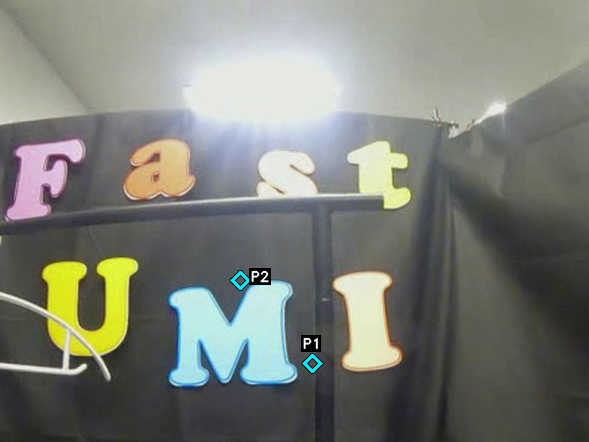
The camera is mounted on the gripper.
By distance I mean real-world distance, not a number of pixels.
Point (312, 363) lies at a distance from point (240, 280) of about 32 cm.
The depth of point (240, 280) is 117 cm.
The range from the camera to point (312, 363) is 107 cm.
